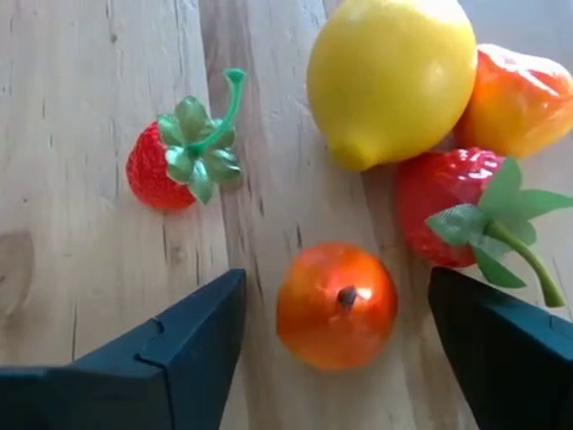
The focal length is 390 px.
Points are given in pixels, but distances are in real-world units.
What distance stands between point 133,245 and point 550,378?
10.6 cm

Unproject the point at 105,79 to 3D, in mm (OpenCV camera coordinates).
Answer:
(-61, -46, 133)

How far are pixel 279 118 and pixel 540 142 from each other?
76mm

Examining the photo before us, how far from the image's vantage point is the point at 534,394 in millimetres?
63

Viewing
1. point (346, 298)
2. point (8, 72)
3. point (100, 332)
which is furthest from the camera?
point (8, 72)

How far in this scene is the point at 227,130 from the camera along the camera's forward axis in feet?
0.38

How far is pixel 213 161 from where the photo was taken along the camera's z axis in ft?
0.37

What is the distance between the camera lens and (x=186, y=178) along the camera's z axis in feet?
0.34

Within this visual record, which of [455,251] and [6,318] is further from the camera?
[6,318]

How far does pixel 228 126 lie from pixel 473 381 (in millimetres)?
92

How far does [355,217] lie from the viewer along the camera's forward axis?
0.12 metres

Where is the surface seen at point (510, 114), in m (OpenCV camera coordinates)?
(0.059, -0.026, 0.097)

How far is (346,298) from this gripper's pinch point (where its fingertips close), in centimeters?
2.2

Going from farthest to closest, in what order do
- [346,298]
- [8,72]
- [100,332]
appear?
[8,72] > [100,332] > [346,298]

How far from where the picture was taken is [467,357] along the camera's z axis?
3.29 inches

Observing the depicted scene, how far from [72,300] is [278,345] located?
0.06m

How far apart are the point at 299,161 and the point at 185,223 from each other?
40mm

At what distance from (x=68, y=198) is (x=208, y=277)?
0.166 feet

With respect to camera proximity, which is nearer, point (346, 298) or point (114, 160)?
point (346, 298)

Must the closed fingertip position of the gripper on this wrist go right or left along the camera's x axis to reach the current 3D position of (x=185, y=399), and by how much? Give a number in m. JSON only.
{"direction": "left", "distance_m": 0.034}

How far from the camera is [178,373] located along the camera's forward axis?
62 millimetres

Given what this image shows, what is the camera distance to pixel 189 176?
10.6 centimetres

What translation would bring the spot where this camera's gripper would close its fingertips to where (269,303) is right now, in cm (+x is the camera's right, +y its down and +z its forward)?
(-2.2, 0.7, 0.2)

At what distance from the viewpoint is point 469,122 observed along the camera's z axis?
10.4cm

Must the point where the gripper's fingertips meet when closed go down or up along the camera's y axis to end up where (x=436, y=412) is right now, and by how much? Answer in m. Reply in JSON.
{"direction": "down", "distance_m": 0.035}

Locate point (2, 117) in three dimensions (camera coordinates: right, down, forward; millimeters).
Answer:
(-93, -32, 130)
